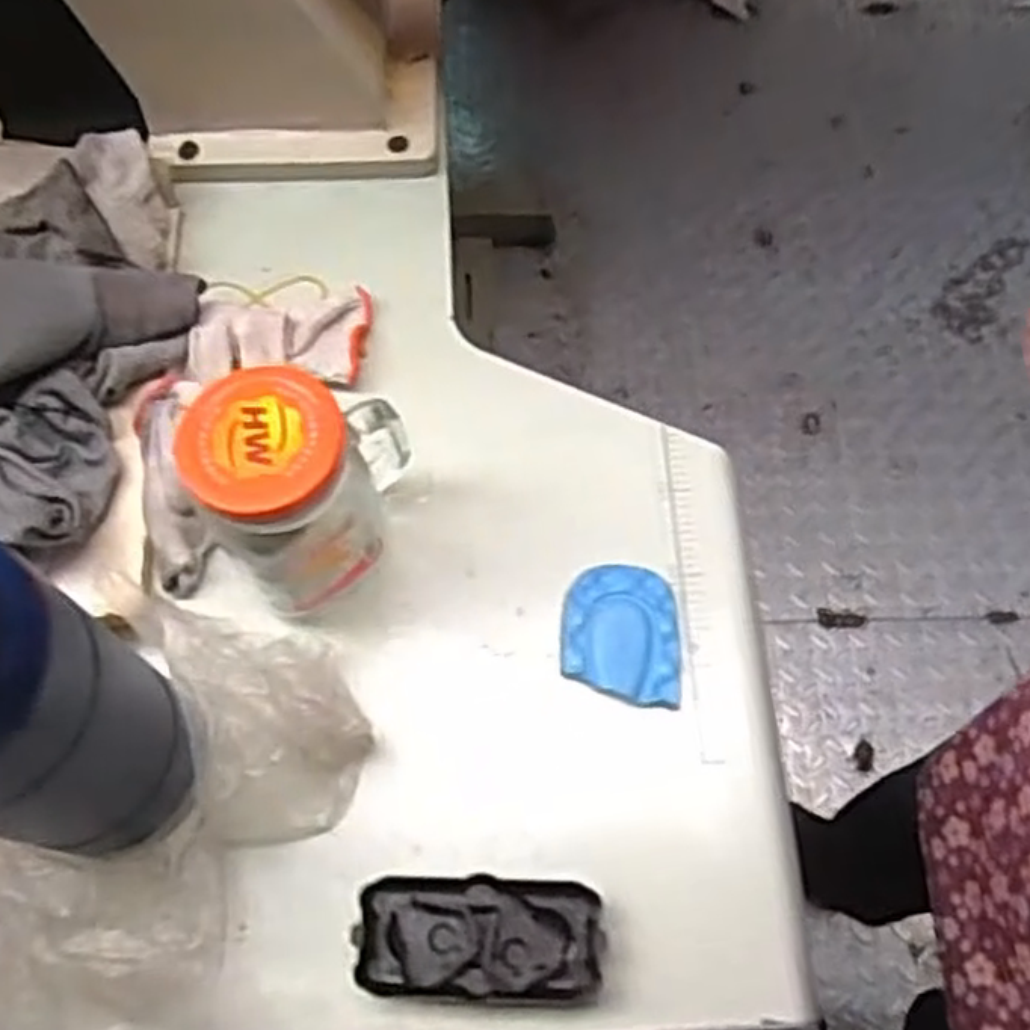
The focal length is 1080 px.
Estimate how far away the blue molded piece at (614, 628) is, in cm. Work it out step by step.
Opposite edges: (628, 565), (629, 706)
Actual span ≈ 7.4 cm
Span in the image = sqrt((629 - 628)^2 + (706 - 565)^2) = 141 px
Distance from the camera = focal length * actual span / span in the image = 1080 * 7.4 / 141 = 56.7 cm
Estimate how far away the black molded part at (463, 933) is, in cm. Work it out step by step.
Opposite edges: (352, 941), (605, 941)
Actual span ≈ 11.6 cm
Span in the image = 605 - 352 = 253 px
Distance from the camera = focal length * actual span / span in the image = 1080 * 11.6 / 253 = 49.5 cm
